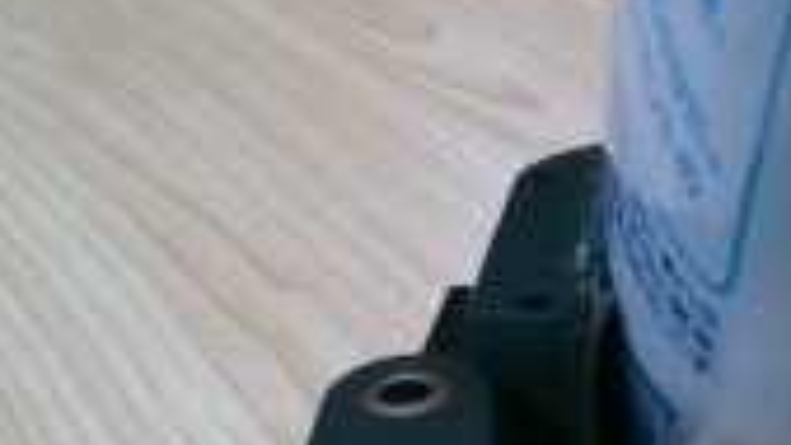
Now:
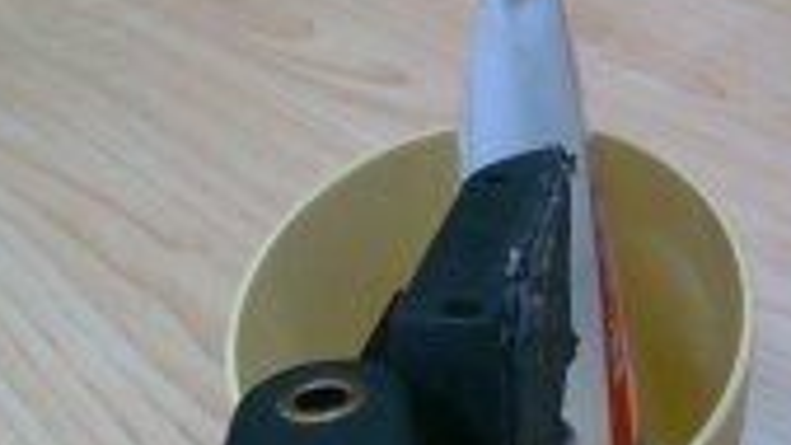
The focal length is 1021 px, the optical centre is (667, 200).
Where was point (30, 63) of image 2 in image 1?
[134, 48]
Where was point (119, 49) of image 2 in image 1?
[227, 39]
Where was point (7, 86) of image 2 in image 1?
[109, 73]
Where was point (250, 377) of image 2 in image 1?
out of view
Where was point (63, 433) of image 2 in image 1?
out of view
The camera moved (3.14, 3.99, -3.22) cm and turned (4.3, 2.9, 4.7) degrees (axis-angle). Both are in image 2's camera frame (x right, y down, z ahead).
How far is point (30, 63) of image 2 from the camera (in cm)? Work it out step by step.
In image 1: (134, 48)
Lens distortion: small
With the camera's turn undone = (134, 48) rotated by (-4.3, -2.9, -4.7) degrees = (63, 169)
Shift in y = 169 − 63 = 106 px
Pixels from centre = 169 − 200 = -31 px
Depth = (focal length × move down − pixels from centre × move ahead) ÷ shift = (1021 × 3.99 − (-31) × (-3.22)) ÷ 106 = (4073.79 − 99.82) ÷ 106 = 3973.97 ÷ 106 = 37.5 cm
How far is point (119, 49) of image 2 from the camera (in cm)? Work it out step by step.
In image 1: (227, 39)
Lens distortion: small
With the camera's turn undone = (227, 39) rotated by (-4.3, -2.9, -4.7) degrees = (159, 153)
Shift in y = 153 − 49 = 104 px
Pixels from centre = 153 − 200 = -47 px
Depth = (focal length × move down − pixels from centre × move ahead) ÷ shift = (1021 × 3.99 − (-47) × (-3.22)) ÷ 104 = (4073.79 − 151.34) ÷ 104 = 3922.45 ÷ 104 = 37.7 cm
